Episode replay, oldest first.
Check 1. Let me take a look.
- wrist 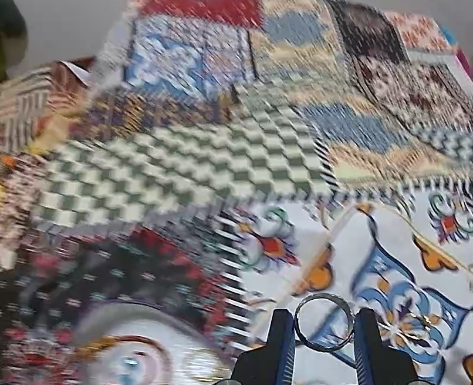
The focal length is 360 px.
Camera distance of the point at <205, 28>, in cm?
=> 61.3 cm
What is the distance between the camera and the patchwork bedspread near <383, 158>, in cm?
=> 30.3 cm
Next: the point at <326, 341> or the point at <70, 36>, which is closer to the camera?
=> the point at <326, 341>
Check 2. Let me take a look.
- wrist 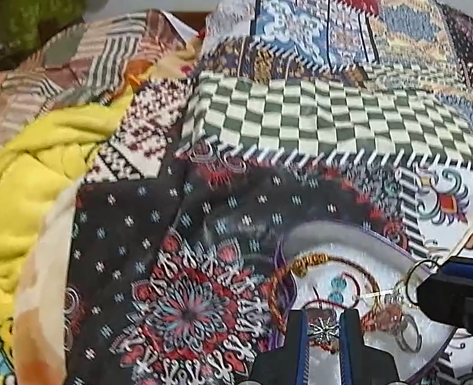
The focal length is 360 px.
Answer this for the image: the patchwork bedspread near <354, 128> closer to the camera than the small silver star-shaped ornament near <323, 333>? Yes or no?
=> no
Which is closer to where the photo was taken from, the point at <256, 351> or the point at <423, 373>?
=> the point at <423, 373>
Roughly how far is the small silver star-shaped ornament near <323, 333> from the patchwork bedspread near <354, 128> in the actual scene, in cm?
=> 17.9 cm
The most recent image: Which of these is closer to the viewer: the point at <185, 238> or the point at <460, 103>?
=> the point at <185, 238>
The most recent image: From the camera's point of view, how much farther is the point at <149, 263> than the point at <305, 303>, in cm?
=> 5.2 cm
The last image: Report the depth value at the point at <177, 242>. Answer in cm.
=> 20.9 cm
